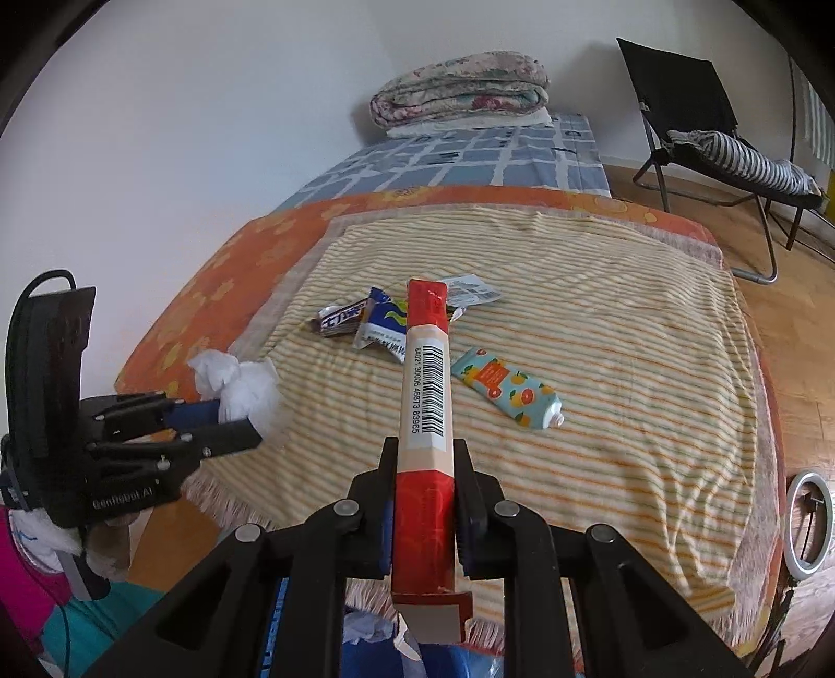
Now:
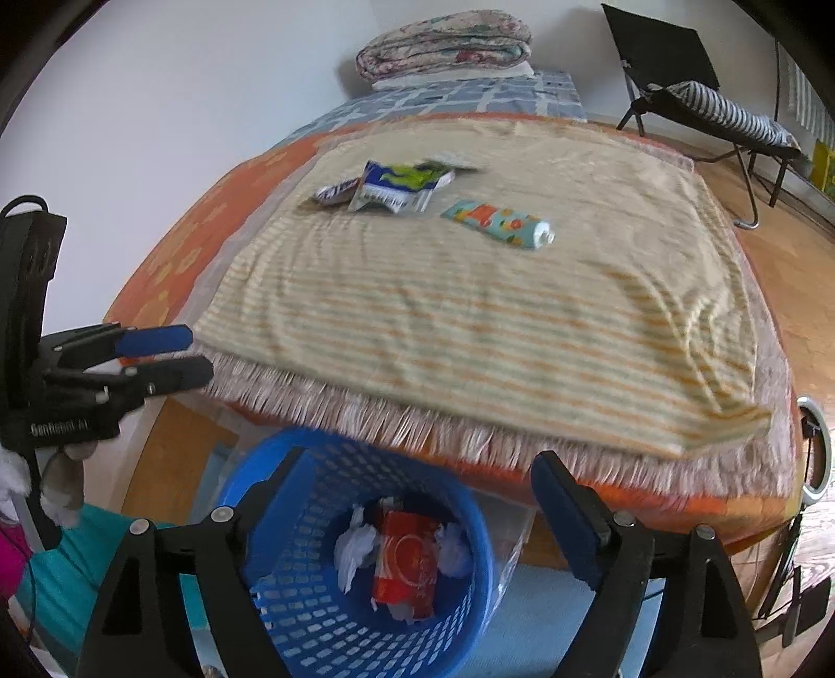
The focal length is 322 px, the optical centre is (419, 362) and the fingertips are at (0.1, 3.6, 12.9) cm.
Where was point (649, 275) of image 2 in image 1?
[656, 455]
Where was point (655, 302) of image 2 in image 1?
[655, 497]
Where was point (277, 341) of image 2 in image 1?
[288, 506]
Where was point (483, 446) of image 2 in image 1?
[467, 630]
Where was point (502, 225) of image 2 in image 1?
[512, 397]
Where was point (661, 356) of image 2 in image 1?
[645, 552]
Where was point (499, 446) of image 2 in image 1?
[480, 631]
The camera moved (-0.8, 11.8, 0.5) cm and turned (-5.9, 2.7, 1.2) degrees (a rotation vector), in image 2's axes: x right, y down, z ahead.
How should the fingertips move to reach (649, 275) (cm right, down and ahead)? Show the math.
In image 1: (656, 455)
Lens distortion: too large to triangulate
Depth by eye ~ 20.2 cm
Right of the camera ~ 18.3 cm
Down from the camera ~ -7.0 cm
From the fingertips = (right, down, depth) - fingertips = (18.3, -7.0, 20.2) - (0.1, 3.6, 12.9) = (18.2, -10.6, 7.3) cm
Between the fingers? no
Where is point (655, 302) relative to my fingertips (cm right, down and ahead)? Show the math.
In image 1: (655, 497)
Lens distortion: too large to triangulate
Depth by eye ~ 18.3 cm
Right of the camera ~ 17.0 cm
Down from the camera ~ -4.4 cm
From the fingertips = (right, down, depth) - fingertips = (17.0, -4.4, 18.3) - (0.1, 3.6, 12.9) = (16.9, -8.0, 5.4) cm
Between the fingers? no
